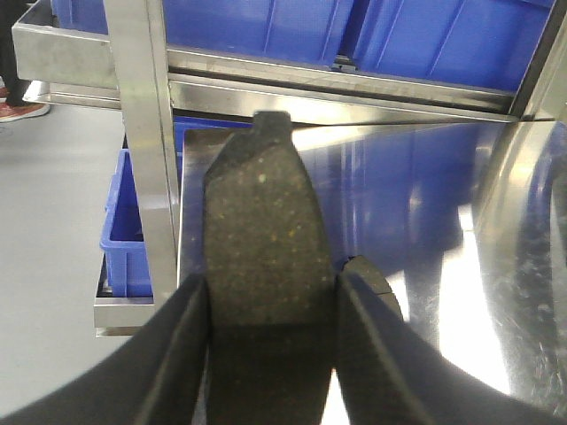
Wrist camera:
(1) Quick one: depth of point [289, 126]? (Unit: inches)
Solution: I'd estimate 4.7 in.
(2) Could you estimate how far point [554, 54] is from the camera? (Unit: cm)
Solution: Close to 65.4 cm.
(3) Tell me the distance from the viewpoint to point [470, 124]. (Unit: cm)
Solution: Close to 68.8 cm.
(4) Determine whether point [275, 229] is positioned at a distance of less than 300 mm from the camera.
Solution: Yes
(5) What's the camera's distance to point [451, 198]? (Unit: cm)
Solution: Its depth is about 52.0 cm.
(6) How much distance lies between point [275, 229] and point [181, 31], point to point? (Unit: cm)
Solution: roughly 63.6 cm
